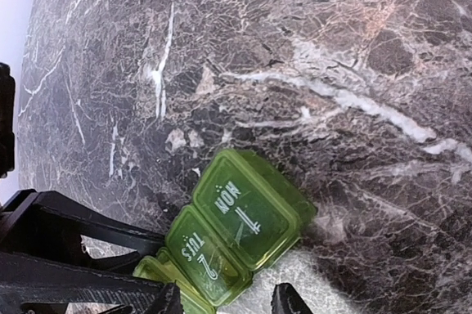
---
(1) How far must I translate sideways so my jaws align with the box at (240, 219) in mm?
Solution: right: 4 millimetres
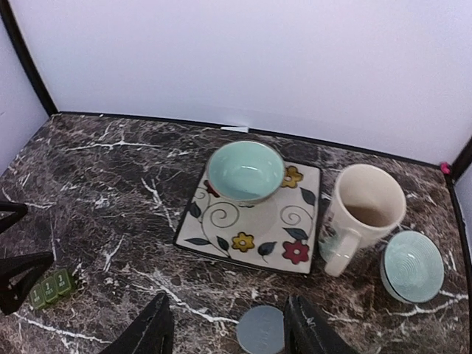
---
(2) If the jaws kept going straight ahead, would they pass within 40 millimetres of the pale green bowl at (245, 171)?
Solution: no
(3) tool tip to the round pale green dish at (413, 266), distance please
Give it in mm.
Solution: 370 millimetres
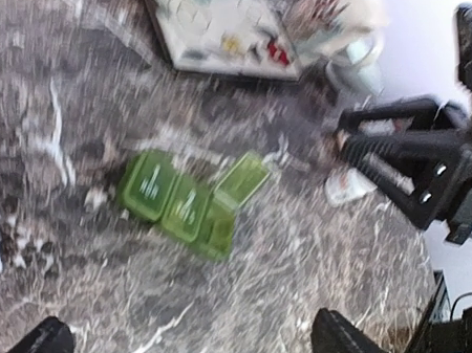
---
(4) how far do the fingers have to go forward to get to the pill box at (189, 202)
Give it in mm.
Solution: 136 millimetres
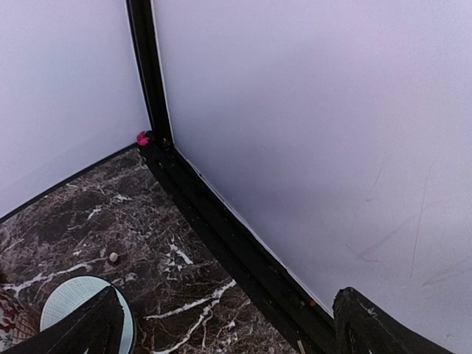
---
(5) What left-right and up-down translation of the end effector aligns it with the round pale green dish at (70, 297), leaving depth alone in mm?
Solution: left: 173 millimetres, down: 124 millimetres
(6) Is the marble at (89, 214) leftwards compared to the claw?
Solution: yes
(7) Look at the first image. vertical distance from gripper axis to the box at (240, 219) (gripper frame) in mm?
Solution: up: 26 millimetres
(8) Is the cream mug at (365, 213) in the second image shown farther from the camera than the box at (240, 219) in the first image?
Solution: yes
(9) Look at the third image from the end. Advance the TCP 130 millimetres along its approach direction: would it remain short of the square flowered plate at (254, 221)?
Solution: yes
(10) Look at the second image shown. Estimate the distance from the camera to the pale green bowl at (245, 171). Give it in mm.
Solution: 415 millimetres
